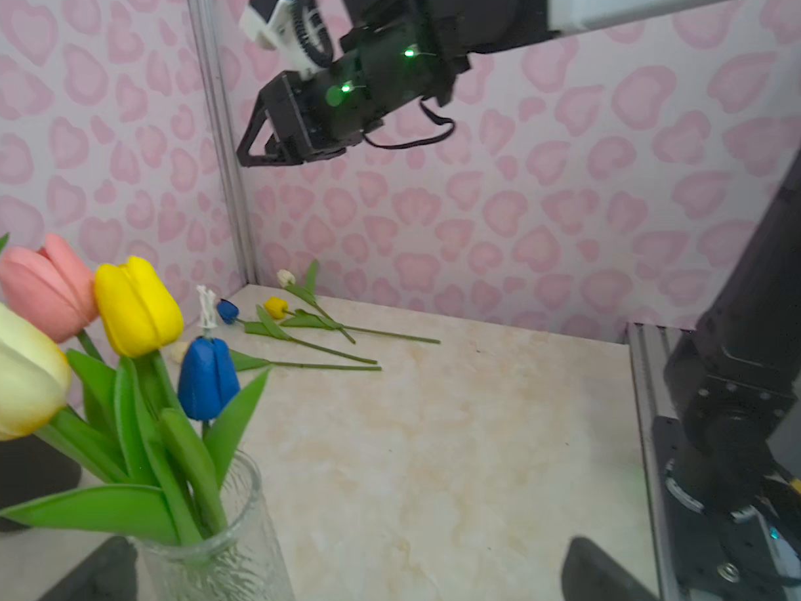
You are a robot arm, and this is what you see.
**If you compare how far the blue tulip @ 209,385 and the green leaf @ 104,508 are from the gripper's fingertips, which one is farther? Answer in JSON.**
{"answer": "blue tulip"}

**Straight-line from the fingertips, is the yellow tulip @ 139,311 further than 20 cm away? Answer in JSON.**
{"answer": false}

